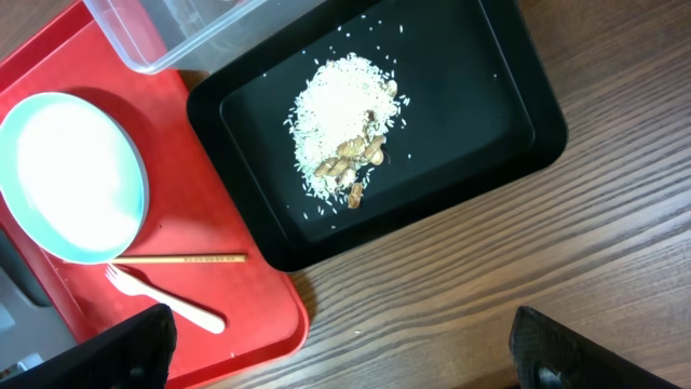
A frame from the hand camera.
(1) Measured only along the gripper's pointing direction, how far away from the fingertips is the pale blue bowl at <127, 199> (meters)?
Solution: 0.268 meters
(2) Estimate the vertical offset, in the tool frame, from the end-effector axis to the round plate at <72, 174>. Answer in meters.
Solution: down: 0.069 meters
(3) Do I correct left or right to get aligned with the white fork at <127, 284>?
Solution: left
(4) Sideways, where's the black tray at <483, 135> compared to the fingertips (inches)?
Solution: right: 4.7 inches
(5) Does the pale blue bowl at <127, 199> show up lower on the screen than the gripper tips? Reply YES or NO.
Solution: NO
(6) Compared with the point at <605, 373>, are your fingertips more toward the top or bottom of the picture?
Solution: top
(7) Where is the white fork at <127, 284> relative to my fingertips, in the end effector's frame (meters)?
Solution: left: 0.252 meters; down: 0.194 meters; forward: 0.252 meters
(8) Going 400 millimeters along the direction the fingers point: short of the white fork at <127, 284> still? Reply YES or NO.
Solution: NO
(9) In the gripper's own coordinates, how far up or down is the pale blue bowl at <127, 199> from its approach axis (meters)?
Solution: down: 0.091 meters
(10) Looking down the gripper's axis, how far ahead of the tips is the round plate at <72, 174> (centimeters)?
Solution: 28.6 centimeters
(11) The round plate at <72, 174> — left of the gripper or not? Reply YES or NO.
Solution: YES
